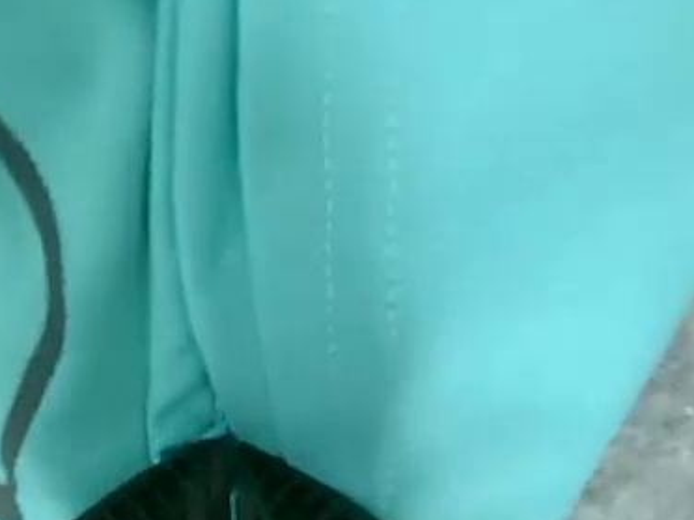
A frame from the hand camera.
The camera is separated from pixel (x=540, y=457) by 0.136 m.
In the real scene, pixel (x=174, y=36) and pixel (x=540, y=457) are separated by 0.085 m, point to point.
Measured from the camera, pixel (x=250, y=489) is 0.120 m away.
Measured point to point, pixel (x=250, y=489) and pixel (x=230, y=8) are 0.068 m apart.
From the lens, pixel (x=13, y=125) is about 0.117 m away.
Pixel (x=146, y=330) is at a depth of 0.130 m.
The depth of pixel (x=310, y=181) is 0.127 m.
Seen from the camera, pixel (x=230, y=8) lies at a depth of 0.119 m.
